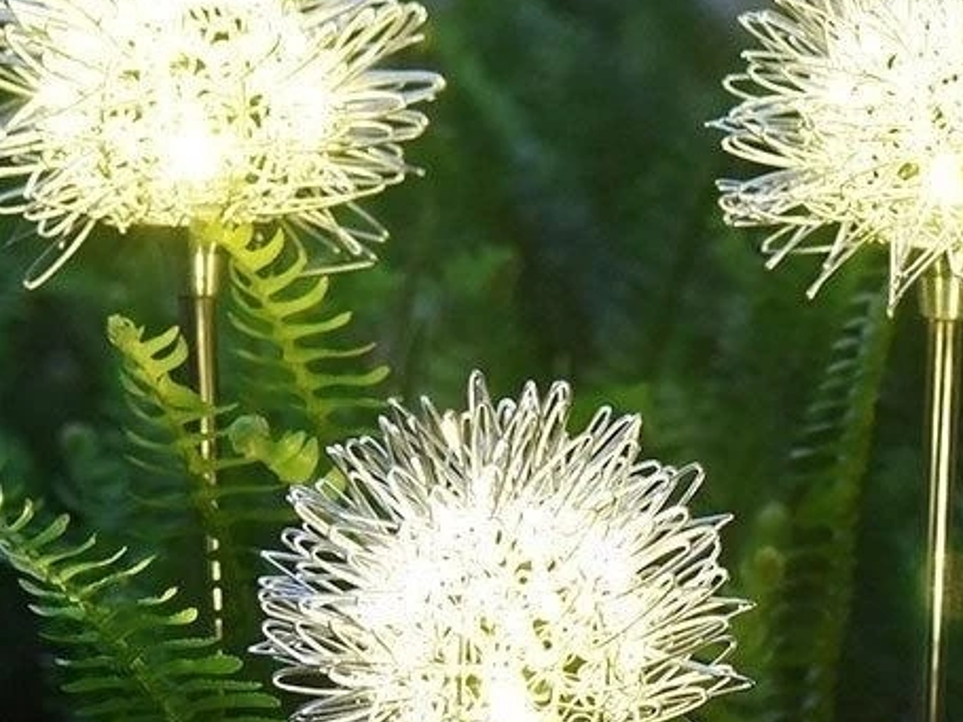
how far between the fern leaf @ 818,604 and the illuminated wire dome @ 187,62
9.3 inches.

